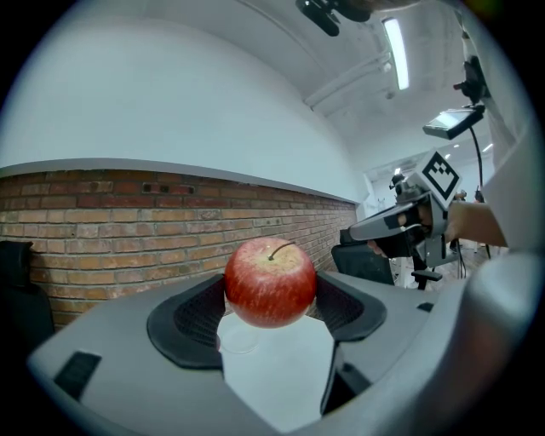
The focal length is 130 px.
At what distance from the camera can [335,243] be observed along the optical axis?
1472mm

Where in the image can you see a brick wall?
[128,220]

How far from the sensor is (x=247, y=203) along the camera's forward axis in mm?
725

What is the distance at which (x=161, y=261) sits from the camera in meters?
0.397

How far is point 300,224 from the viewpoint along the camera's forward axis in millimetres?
1030

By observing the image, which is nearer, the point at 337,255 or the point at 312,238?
the point at 337,255

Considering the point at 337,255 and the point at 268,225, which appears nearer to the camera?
the point at 268,225

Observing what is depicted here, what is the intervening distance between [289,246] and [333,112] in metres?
2.989

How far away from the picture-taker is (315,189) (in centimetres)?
102.6

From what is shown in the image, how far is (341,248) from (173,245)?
1.172m

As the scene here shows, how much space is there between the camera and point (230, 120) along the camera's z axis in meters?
0.557

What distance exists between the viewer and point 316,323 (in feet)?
1.344

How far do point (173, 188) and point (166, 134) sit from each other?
22.5 centimetres

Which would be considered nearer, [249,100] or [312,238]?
[249,100]

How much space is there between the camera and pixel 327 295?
70 millimetres

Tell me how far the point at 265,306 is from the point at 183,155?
534 millimetres

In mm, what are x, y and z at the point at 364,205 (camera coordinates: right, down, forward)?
(2015, -215, 2447)

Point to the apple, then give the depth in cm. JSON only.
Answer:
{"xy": [270, 280], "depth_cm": 7.2}

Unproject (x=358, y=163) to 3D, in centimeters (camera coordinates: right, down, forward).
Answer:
(203.8, -120.7, 254.6)
